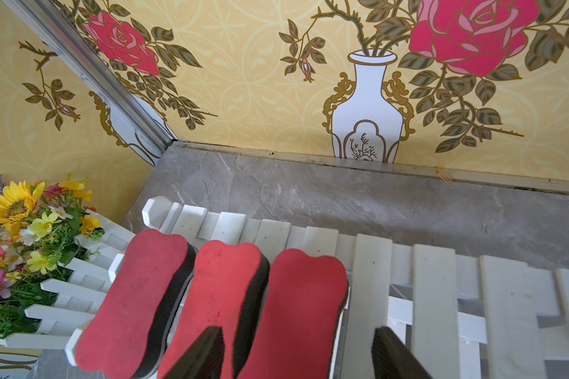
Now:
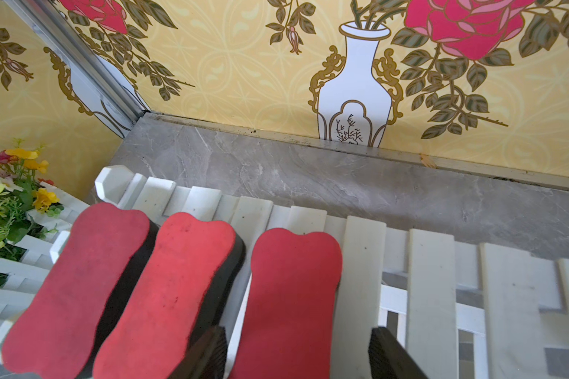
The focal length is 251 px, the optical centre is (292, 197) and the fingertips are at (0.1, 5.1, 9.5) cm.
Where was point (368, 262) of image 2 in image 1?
[376, 276]
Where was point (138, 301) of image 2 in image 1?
[187, 318]
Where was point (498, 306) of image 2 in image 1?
[497, 314]
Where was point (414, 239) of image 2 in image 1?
[418, 254]
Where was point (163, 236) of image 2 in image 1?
[200, 262]
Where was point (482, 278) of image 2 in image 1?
[482, 288]
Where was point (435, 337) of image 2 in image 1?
[438, 343]
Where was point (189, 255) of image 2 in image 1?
[224, 276]
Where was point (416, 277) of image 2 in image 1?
[420, 288]
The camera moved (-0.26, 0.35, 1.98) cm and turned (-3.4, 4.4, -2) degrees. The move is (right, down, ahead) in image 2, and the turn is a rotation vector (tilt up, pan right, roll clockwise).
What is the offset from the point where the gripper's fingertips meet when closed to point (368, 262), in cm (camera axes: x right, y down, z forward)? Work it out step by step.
Same point in image 1: (376, 276)
Lens distortion: small, but non-square pixels can throw off triangulation
Depth by eye: about 11.7 cm
Right of the camera: about 3.6 cm
Down from the camera: about 2.8 cm
From the fingertips = (right, down, depth) - fingertips = (3.6, 2.8, 11.7) - (0.1, 5.1, 9.5) = (3.5, -2.3, 2.2) cm
Between the fingers? no
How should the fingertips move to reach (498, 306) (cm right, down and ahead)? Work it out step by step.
Same point in image 1: (497, 314)
Lens distortion: small
Without the rotation = (497, 314) rotated by (3.4, -4.4, 2) degrees = (459, 297)
Parallax in x = 459 - 498 = -39 px
Pixels from centre = 459 - 292 = 167 px
Depth = (focal length * move right - pixels from centre * move ahead) / parallax = (251 * (-0.26) - 167 * 1.98) / (-39) = (-65.26 - 330.66) / (-39) = -395.92 / (-39) = 10.2 cm
Right of the camera: about 8.4 cm
Down from the camera: about 4.1 cm
From the fingertips = (right, down, depth) - fingertips = (8.4, 4.1, 10.2) - (0.1, 5.1, 9.5) = (8.3, -1.0, 0.7) cm
Between the fingers? no
